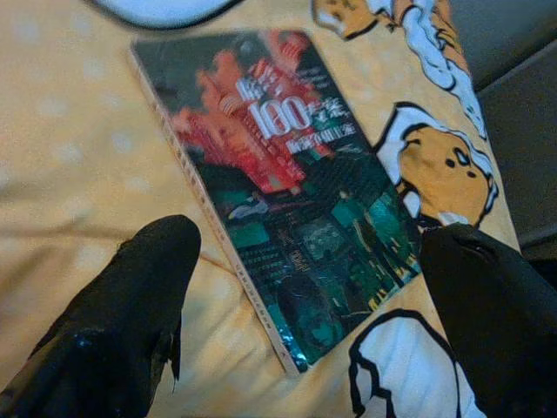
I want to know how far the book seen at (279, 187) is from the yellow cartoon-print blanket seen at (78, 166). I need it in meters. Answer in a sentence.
The distance of the book seen at (279, 187) from the yellow cartoon-print blanket seen at (78, 166) is about 0.106 meters.
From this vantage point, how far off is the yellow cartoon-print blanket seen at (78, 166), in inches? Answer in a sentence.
The yellow cartoon-print blanket seen at (78, 166) lies at roughly 6.1 inches from the camera.
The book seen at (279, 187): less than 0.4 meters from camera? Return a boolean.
True
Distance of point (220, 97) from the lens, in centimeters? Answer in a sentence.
Point (220, 97) has a depth from the camera of 21.5 centimeters.
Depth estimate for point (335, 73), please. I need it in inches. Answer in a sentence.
From where the picture was taken, point (335, 73) is about 11.5 inches away.
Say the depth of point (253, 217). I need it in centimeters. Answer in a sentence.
Point (253, 217) appears at a camera distance of 19.7 centimeters.
